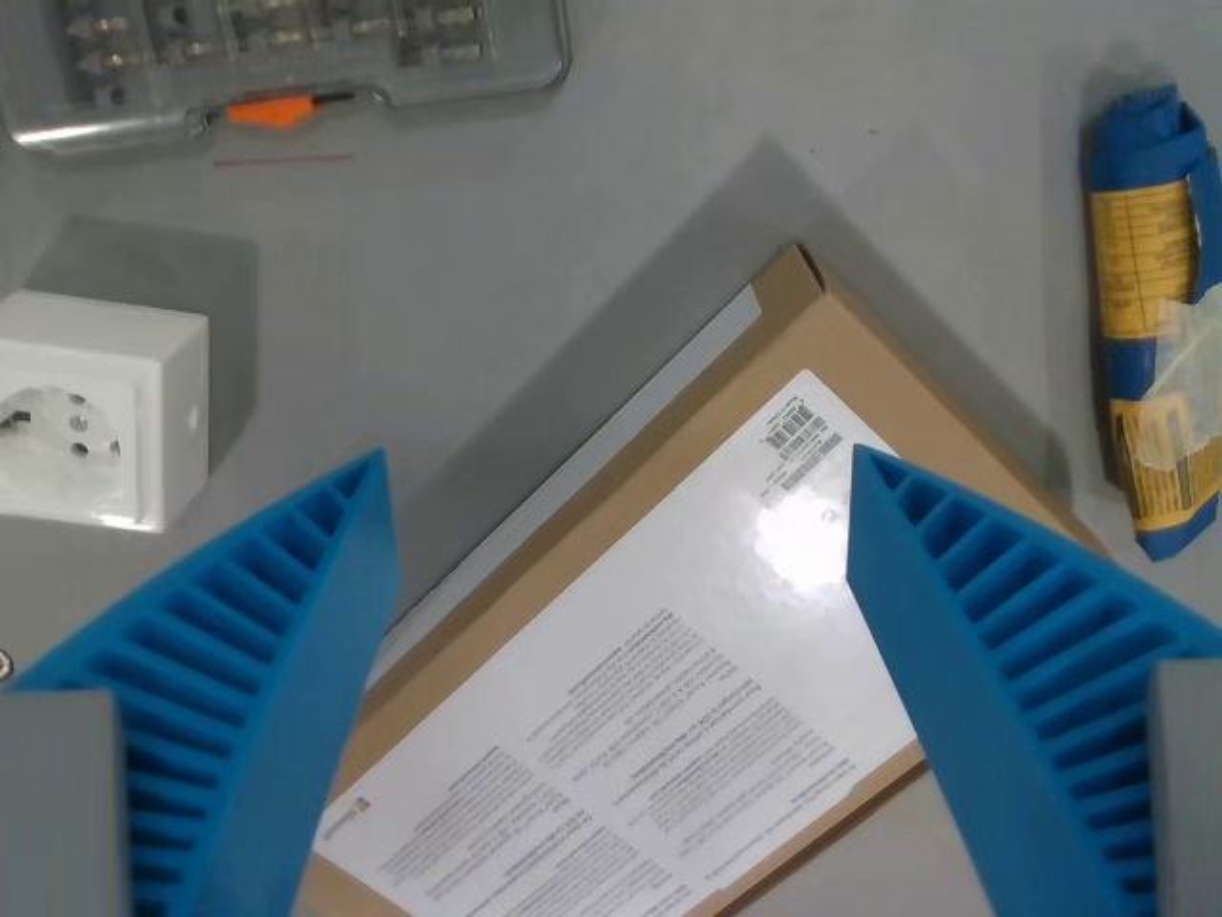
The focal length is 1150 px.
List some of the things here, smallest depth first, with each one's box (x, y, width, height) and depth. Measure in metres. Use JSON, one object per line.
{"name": "brown cardboard box", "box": [304, 248, 786, 669], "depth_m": 0.337}
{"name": "white power socket", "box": [0, 290, 208, 241], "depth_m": 0.355}
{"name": "blue plastic bag roll", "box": [1088, 86, 134, 474], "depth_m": 0.357}

